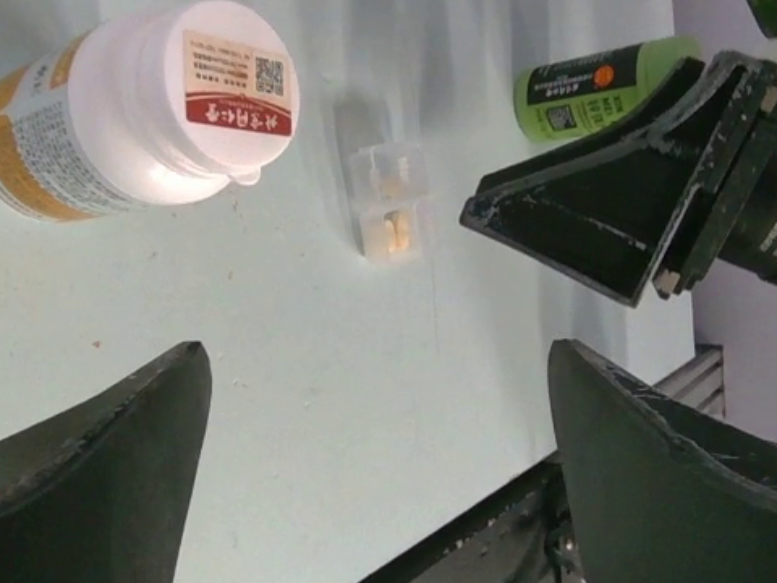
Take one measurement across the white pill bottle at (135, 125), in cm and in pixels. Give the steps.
Actual span ≈ 4.4 cm
Edge pixels: (114, 20), (151, 205)
Apparent span = √((151 − 114)² + (205 − 20)²) = 189 px
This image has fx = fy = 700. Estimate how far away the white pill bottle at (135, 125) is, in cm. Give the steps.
Depth = focal length × actual span ÷ apparent span = 700 × 4.4 ÷ 189 = 16.3 cm
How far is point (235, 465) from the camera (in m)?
0.29
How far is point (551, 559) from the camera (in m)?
0.47
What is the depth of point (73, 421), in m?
0.10
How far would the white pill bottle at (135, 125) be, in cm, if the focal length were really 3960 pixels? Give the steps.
Depth = focal length × actual span ÷ apparent span = 3960 × 4.4 ÷ 189 = 92.2 cm
